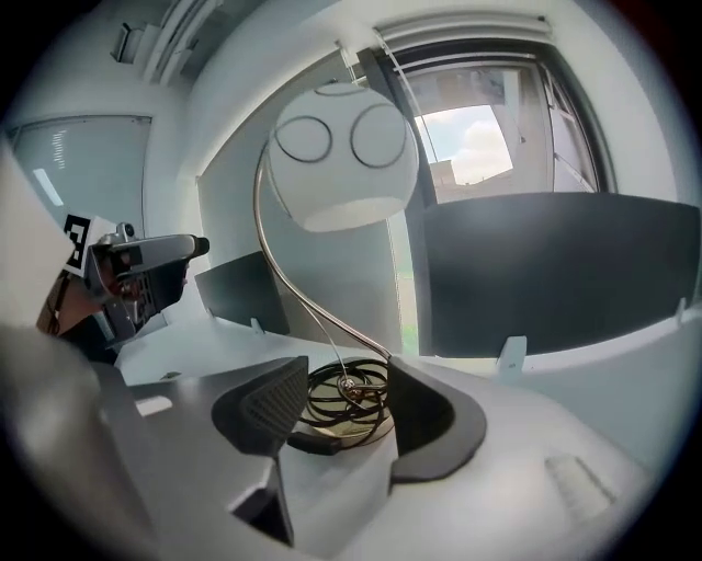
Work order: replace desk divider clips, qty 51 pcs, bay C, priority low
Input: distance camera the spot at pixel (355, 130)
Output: 7.7 centimetres
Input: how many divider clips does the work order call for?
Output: 51 pcs
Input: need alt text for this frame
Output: A fisheye view of a gripper reaching toward a lamp with a round white shade on a white desk.
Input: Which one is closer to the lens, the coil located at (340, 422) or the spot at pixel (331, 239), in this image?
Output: The coil located at (340, 422)
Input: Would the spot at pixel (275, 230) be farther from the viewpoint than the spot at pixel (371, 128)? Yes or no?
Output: Yes
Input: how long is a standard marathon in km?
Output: About 42.2 km
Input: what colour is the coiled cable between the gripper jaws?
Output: Black
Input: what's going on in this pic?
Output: A gripper with dark ribbed fingers is open around the lower part of a curved-stem lamp, with another handheld device on the left and a window behind.
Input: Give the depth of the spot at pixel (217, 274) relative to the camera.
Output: 53.5 centimetres
